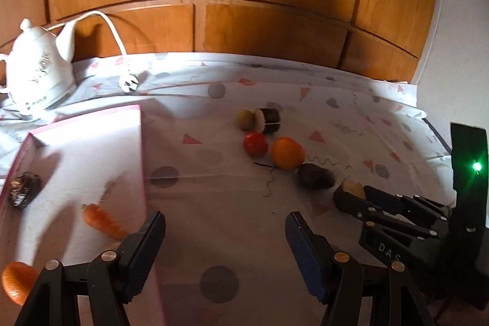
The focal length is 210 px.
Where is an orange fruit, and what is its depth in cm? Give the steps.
Location: (288, 154)
Endpoints: (273, 144), (300, 164)
Apparent span = sqrt((300 - 273)^2 + (164 - 144)^2) = 34 px
Real span: about 3.9 cm
Depth = focal length * real span / apparent span = 210 * 3.9 / 34 = 24.1 cm
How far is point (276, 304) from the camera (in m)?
0.131
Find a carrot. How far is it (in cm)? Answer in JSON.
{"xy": [93, 215], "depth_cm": 14.7}
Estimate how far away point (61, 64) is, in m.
0.280
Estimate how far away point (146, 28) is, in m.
0.379
